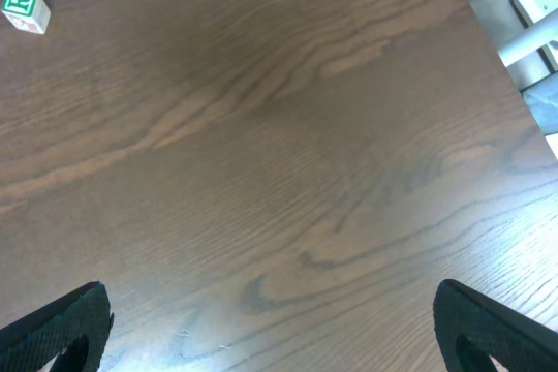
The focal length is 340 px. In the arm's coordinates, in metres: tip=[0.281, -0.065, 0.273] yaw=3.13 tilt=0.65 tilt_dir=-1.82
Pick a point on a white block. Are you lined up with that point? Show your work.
White block: at (36, 14)
Going straight down, the gripper lands at: (221, 267)
Error right in the image ~ -0.207 m
Error up in the image ~ 0.262 m
Image right, in the arm's axes = (cos(yaw), sin(yaw)) = (cos(3.13), sin(3.13)) = (-1.000, 0.012)
Image up, in the arm's axes = (-sin(yaw), cos(yaw)) = (-0.012, -1.000)
Move = error right * image right + error up * image up = -0.207 * (-1.000, 0.012) + 0.262 * (-0.012, -1.000) = (0.204, -0.264) m
Goal = tip + move = (0.281, -0.065) + (0.204, -0.264) = (0.485, -0.329) m
Distance to move = sqrt(0.204**2 + (-0.264)**2) = 0.334 m
Lined up (within 0.02 m)? 0.334 >= 0.02, so no
